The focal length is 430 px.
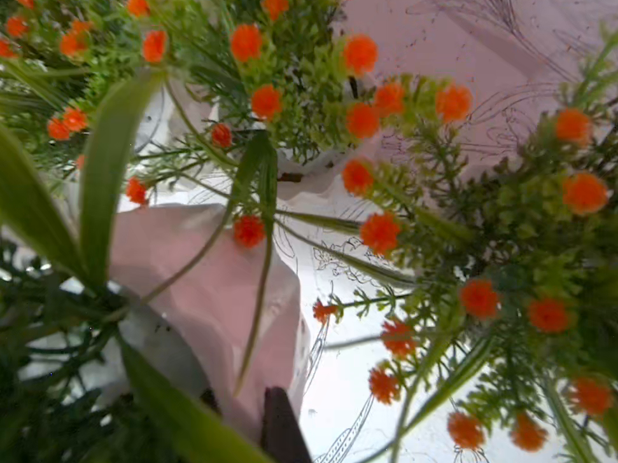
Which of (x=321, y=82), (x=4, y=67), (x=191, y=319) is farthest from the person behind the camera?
(x=4, y=67)

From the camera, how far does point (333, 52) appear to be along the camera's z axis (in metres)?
0.106

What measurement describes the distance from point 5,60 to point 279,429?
0.160 metres

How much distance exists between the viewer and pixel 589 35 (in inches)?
10.32

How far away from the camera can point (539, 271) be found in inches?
5.07

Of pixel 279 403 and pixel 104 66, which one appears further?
pixel 104 66

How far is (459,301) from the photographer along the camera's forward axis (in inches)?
4.89

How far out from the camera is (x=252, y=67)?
0.376 feet

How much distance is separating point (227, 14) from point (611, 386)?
145mm

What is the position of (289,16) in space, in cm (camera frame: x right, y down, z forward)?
(-0.6, -6.3, 13.0)

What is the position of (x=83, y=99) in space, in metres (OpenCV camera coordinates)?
(-0.088, -0.047, 0.151)

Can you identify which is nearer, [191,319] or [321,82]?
[191,319]

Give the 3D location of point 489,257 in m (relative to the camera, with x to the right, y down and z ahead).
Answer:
(0.052, 0.006, 0.140)

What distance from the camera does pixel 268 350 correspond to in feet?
0.341

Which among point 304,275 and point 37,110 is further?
point 304,275

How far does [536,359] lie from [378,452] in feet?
0.576

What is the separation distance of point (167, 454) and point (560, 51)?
285 millimetres

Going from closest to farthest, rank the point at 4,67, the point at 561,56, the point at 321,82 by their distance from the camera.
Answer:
the point at 321,82 → the point at 4,67 → the point at 561,56

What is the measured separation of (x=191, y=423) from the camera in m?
0.080

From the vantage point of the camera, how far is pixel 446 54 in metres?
0.272

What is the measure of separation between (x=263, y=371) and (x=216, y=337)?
0.014 m

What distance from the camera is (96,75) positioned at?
0.150m

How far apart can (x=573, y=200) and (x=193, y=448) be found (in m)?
0.093
